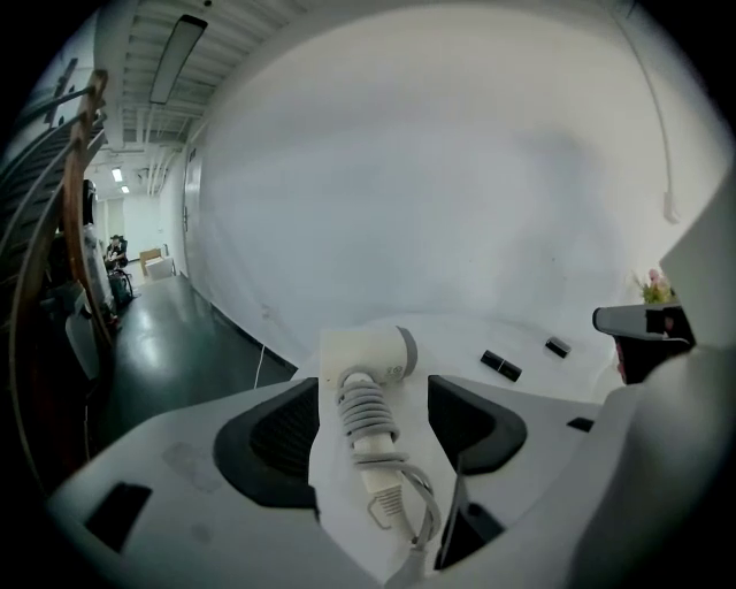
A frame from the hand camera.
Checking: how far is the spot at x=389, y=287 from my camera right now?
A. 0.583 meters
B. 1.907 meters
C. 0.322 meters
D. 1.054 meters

A. 0.583 meters

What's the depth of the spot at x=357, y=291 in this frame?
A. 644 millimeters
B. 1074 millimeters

A. 644 millimeters

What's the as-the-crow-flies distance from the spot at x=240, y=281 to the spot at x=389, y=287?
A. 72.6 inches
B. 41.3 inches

B. 41.3 inches

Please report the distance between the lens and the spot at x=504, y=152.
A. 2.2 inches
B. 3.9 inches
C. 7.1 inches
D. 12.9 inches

D. 12.9 inches

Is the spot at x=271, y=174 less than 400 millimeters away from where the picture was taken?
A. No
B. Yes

A. No

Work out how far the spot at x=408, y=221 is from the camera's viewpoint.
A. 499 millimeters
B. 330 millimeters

A. 499 millimeters

